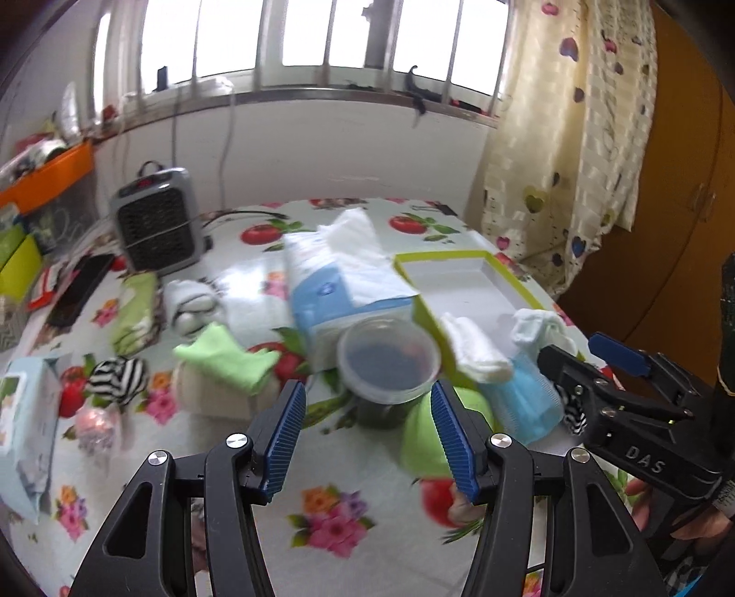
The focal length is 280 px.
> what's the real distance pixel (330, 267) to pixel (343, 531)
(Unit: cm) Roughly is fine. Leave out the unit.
20
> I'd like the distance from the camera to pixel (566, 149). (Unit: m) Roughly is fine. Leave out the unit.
0.46
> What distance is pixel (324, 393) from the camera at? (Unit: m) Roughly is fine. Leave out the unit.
0.23
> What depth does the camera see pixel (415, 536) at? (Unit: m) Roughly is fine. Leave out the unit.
0.15
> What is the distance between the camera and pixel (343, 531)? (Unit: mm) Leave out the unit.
148
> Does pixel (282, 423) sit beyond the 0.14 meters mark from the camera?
Nope.
